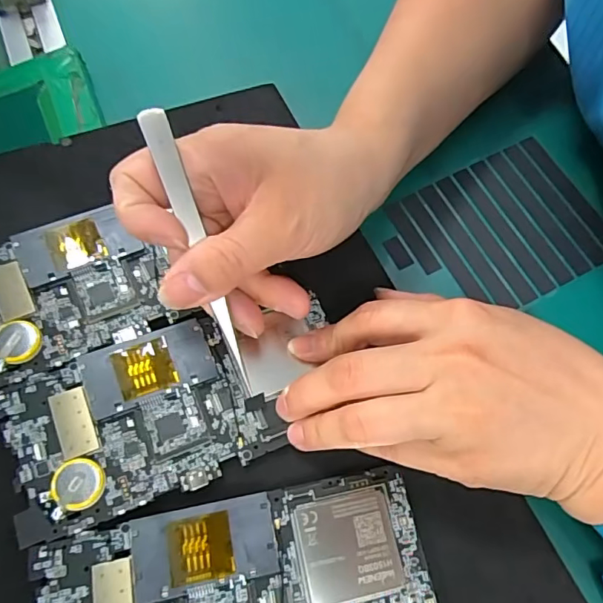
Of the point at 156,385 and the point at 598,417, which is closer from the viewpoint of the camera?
the point at 598,417

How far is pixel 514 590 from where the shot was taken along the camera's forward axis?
21.4 centimetres

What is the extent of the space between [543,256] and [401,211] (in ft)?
0.28

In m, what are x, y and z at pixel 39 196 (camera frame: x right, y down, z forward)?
(-0.140, -0.056, 0.281)

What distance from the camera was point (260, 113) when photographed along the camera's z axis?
1.062 feet

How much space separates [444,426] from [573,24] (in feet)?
0.71

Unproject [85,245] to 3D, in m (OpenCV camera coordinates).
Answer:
(-0.108, -0.028, 0.261)

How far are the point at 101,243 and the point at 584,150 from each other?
0.931 ft

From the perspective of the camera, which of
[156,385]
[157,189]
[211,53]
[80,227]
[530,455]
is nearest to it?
[530,455]

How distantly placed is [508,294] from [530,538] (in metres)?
0.12

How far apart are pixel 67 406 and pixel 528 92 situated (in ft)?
1.05

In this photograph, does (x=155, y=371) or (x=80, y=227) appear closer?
(x=155, y=371)

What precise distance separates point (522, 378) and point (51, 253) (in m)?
0.22

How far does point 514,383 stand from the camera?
0.614 ft

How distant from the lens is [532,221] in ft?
0.98

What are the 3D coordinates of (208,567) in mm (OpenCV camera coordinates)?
(-38, 107, 202)

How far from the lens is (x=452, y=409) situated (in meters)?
0.19

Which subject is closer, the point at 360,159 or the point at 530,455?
the point at 530,455

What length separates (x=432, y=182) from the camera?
310 millimetres

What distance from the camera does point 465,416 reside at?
18.5cm

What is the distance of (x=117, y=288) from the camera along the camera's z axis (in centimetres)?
25.6

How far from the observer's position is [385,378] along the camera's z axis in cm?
19.6

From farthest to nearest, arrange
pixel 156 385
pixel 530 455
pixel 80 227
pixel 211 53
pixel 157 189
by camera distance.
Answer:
pixel 211 53 → pixel 80 227 → pixel 156 385 → pixel 157 189 → pixel 530 455
